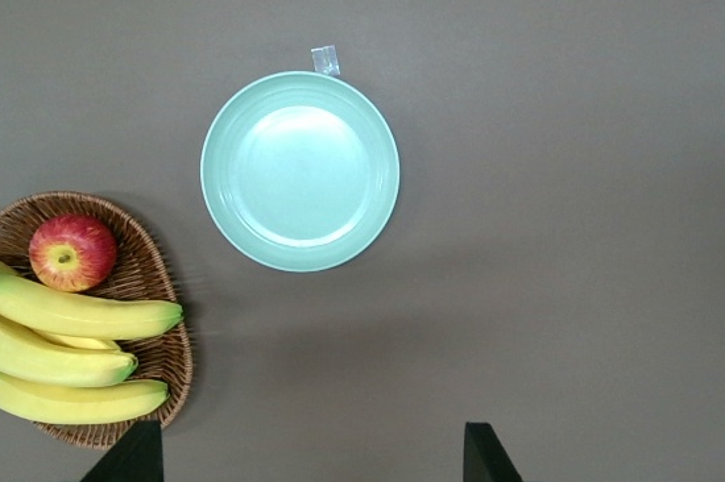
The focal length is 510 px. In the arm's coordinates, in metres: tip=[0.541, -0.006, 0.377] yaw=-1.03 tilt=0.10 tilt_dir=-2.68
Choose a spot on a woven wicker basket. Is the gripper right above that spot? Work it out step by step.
Woven wicker basket: pixel (139, 277)
Going straight down, the gripper lands at: (339, 234)
Error right in the image: about -0.213 m
Error up in the image: about -0.042 m
Image right, in the arm's axes = (cos(yaw), sin(yaw)) = (cos(-1.03), sin(-1.03)) = (0.515, -0.857)
Image up, in the arm's axes = (-sin(yaw), cos(yaw)) = (0.857, 0.515)
Move = error right * image right + error up * image up = -0.213 * (0.515, -0.857) + (-0.042) * (0.857, 0.515) = (-0.146, 0.161) m
New position = tip + move = (0.541, -0.006) + (-0.146, 0.161) = (0.395, 0.155) m
Distance to move = sqrt((-0.146)^2 + 0.161^2) = 0.217 m
Lined up (within 0.02 m)? 0.217 >= 0.02, so no
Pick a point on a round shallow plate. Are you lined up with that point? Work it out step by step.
Round shallow plate: pixel (299, 156)
Going straight down, the gripper lands at: (339, 234)
Error right in the image: about -0.040 m
Error up in the image: about 0.080 m
Image right, in the arm's axes = (cos(yaw), sin(yaw)) = (cos(-1.03), sin(-1.03)) = (0.515, -0.857)
Image up, in the arm's axes = (-sin(yaw), cos(yaw)) = (0.857, 0.515)
Move = error right * image right + error up * image up = -0.040 * (0.515, -0.857) + 0.080 * (0.857, 0.515) = (0.048, 0.075) m
New position = tip + move = (0.541, -0.006) + (0.048, 0.075) = (0.589, 0.069) m
Distance to move = sqrt(0.048^2 + 0.075^2) = 0.089 m
Lined up (within 0.02 m)? 0.089 >= 0.02, so no
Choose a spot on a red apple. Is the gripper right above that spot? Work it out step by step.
Red apple: pixel (71, 246)
Going straight down, the gripper lands at: (339, 234)
Error right in the image: about -0.250 m
Error up in the image: about 0.002 m
Image right, in the arm's axes = (cos(yaw), sin(yaw)) = (cos(-1.03), sin(-1.03)) = (0.515, -0.857)
Image up, in the arm's axes = (-sin(yaw), cos(yaw)) = (0.857, 0.515)
Move = error right * image right + error up * image up = -0.250 * (0.515, -0.857) + 0.002 * (0.857, 0.515) = (-0.127, 0.215) m
New position = tip + move = (0.541, -0.006) + (-0.127, 0.215) = (0.414, 0.209) m
Distance to move = sqrt((-0.127)^2 + 0.215^2) = 0.250 m
Lined up (within 0.02 m)? 0.250 >= 0.02, so no
